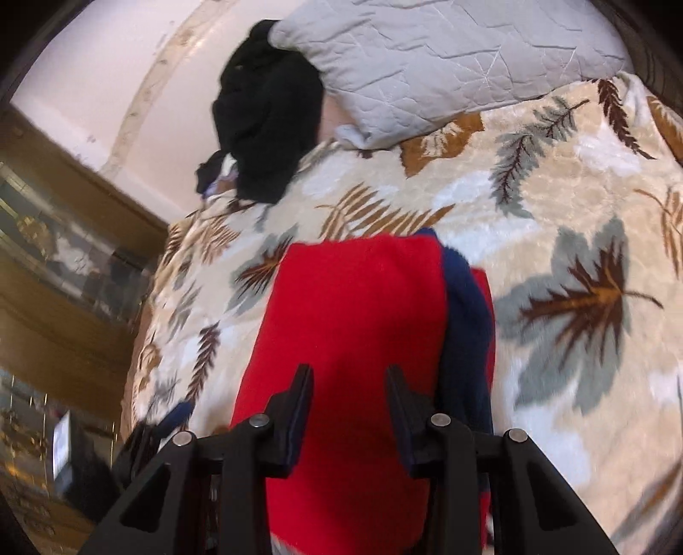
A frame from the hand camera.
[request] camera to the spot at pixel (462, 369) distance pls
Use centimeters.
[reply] ~12.8 centimetres.
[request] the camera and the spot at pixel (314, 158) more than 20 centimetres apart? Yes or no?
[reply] Yes.
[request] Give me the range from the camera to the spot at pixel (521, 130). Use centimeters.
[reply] ~19.5 centimetres.
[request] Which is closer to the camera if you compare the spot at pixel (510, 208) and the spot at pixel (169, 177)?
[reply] The spot at pixel (510, 208).
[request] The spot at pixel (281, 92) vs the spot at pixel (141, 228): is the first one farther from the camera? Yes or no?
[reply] No.
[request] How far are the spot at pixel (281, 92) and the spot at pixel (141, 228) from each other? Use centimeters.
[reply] ~106.5 centimetres.
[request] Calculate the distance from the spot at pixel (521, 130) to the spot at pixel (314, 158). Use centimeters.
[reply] ~36.2 centimetres.
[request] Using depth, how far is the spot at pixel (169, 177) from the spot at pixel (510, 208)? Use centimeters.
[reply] ~130.8 centimetres.
